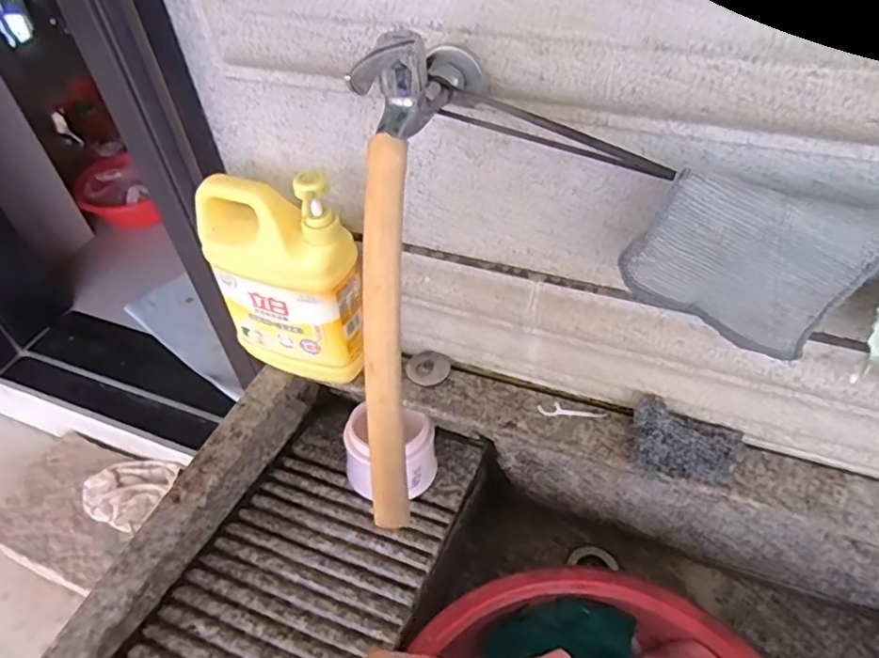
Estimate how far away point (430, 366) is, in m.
0.670
